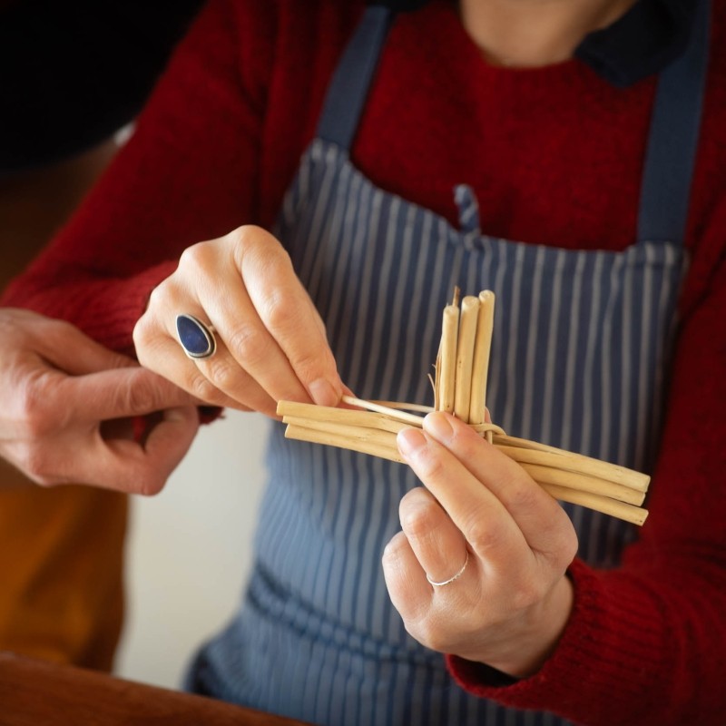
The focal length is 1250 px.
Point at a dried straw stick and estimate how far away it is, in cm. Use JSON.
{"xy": [471, 410], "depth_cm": 57.5}
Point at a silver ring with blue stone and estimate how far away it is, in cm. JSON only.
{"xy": [195, 337], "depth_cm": 59.6}
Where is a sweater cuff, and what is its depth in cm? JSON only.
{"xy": [554, 669], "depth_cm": 63.1}
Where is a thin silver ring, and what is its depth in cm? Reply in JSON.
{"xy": [450, 578], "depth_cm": 57.4}
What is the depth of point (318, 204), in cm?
80.5
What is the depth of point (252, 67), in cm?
80.3
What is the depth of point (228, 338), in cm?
59.2
